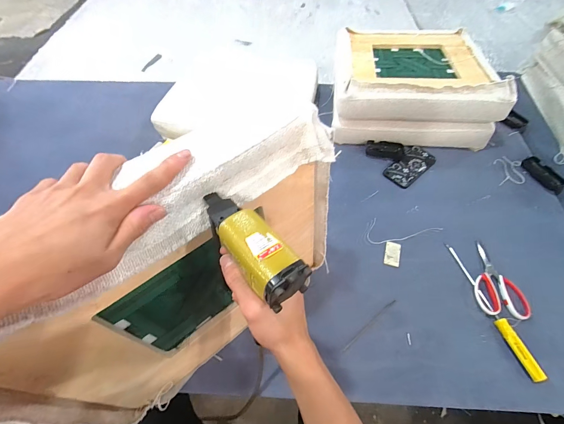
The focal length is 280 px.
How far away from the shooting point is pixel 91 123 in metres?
1.089

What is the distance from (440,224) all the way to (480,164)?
286 mm

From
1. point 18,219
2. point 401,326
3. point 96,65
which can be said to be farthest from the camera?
point 96,65

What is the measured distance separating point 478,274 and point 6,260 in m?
0.794

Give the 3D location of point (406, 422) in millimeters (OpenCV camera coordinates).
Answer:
(504, 852, 1148)

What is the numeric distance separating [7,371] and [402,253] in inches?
27.74

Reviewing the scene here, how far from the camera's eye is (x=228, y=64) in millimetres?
1456

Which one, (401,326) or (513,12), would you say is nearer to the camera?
(401,326)

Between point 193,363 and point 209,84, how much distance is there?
0.878 metres

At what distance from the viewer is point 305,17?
1.814 metres

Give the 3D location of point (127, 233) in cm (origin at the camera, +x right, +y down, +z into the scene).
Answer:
(-13.4, 1.9, 24.6)

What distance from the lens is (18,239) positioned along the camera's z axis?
19.9cm

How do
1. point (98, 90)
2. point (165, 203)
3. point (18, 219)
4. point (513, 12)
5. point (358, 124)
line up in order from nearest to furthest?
point (18, 219), point (165, 203), point (358, 124), point (98, 90), point (513, 12)

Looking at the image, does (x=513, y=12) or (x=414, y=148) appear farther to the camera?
(x=513, y=12)

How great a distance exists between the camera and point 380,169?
0.828 m

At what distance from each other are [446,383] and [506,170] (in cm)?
64.0

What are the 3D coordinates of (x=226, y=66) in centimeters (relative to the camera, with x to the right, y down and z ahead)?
(-28.1, -73.8, 144.1)

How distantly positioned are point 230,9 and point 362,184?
177.5 centimetres

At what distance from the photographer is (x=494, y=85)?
2.475 feet

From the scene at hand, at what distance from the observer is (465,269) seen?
0.660 metres

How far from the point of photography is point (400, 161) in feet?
2.766

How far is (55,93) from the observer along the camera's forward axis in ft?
3.706

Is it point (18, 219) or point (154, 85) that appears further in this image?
point (154, 85)
